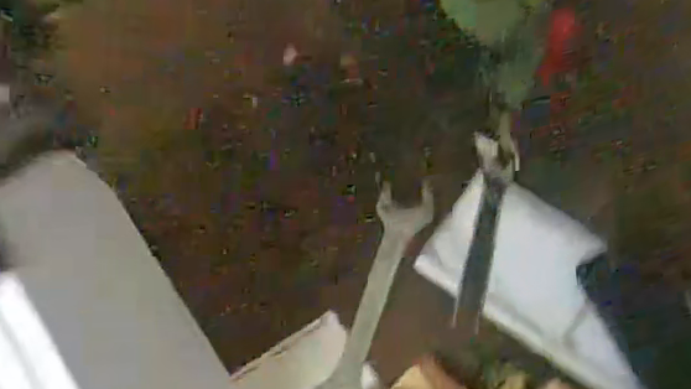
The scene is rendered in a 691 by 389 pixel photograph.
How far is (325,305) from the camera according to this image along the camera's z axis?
2.298 feet

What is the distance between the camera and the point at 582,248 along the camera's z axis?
0.678m

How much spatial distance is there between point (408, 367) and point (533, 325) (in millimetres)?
121

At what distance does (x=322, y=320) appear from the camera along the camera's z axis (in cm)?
69.8

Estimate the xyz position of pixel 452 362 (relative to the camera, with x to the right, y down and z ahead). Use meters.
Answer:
(0.096, 0.151, 0.678)

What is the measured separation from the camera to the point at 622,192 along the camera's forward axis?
2.141 ft

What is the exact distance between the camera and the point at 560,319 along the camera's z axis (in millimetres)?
681

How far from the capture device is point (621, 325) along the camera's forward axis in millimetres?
659

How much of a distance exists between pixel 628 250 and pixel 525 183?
0.111 meters

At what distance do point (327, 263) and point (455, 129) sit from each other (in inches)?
6.79

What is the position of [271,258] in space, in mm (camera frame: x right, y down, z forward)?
(-68, 59, 714)

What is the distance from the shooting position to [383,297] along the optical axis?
697mm

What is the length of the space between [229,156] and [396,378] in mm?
256

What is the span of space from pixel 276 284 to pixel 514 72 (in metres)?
0.290

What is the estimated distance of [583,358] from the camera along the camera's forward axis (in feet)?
2.197

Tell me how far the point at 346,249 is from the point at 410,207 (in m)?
0.072

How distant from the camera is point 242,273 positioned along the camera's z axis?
712 millimetres

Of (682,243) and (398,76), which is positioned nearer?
(682,243)

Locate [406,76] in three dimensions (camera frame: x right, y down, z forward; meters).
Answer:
(0.058, -0.110, 0.724)

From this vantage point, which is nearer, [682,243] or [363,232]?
[682,243]
